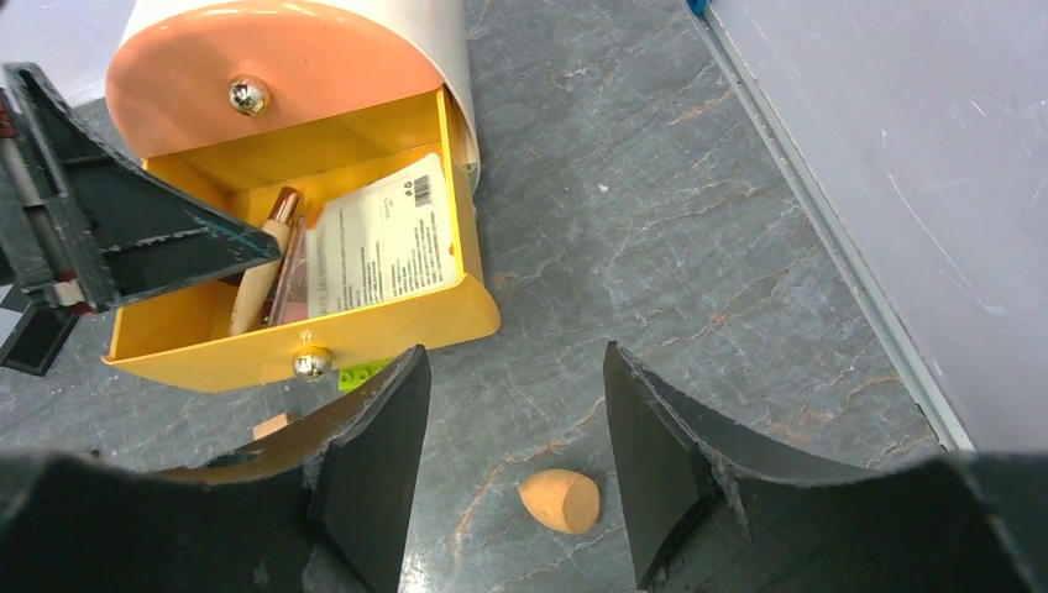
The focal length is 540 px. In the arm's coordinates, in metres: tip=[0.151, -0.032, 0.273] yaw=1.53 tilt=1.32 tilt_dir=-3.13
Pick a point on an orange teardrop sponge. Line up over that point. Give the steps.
Orange teardrop sponge: pixel (562, 499)
Spot straight below the gripper: (592, 471)
Gap right in the image ~ -0.017 m
Gap up in the image ~ -0.022 m
Image right, in the arm's axes = (cos(yaw), sin(yaw)) = (cos(1.53), sin(1.53)) = (0.041, 0.999)
Image up, in the arm's axes = (-sin(yaw), cos(yaw)) = (-0.999, 0.041)
Move = gap right * image right + gap up * image up = -0.017 * (0.041, 0.999) + (-0.022) * (-0.999, 0.041) = (0.021, -0.018) m
Goal = tip + move = (0.151, -0.032) + (0.021, -0.018) = (0.172, -0.050) m
Length of the move = sqrt(0.021**2 + (-0.018)**2) = 0.028 m
Lined up to begin with (within 0.02 m)? 0.028 >= 0.02, so no
